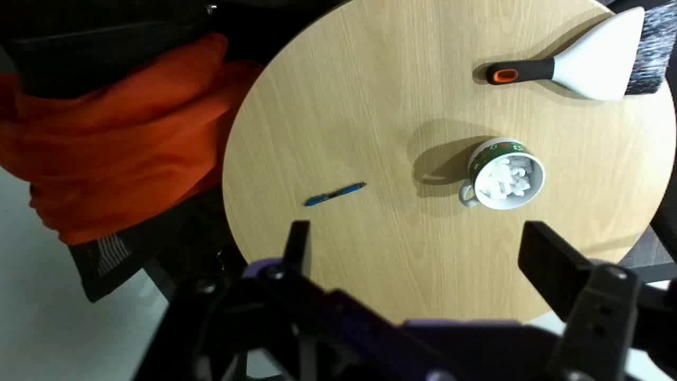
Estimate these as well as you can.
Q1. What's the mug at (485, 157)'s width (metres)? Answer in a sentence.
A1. The span of the mug at (485, 157) from edge to edge is 0.131 m.

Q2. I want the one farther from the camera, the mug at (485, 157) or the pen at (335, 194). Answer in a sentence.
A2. In terms of distance to the camera, between the mug at (485, 157) and the pen at (335, 194) the larger belongs to the pen.

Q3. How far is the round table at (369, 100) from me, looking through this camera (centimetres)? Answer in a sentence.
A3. The camera sees the round table at (369, 100) at a depth of 69.0 cm.

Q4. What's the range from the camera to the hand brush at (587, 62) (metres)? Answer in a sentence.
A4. In this image, the depth of the hand brush at (587, 62) is roughly 0.615 m.

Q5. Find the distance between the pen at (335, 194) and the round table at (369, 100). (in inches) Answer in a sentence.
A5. The real-world distance between the pen at (335, 194) and the round table at (369, 100) is approximately 8.6 in.

